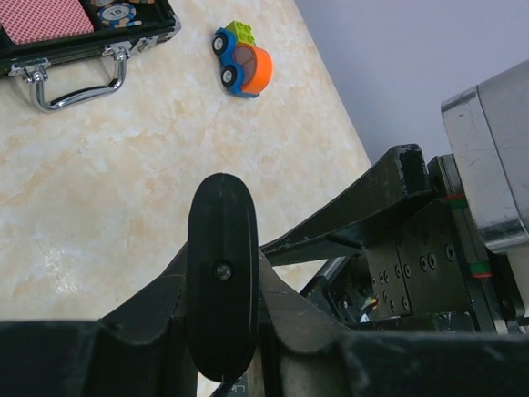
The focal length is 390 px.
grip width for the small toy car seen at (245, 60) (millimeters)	64
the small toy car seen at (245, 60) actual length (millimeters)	104
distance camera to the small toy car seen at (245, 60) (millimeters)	514
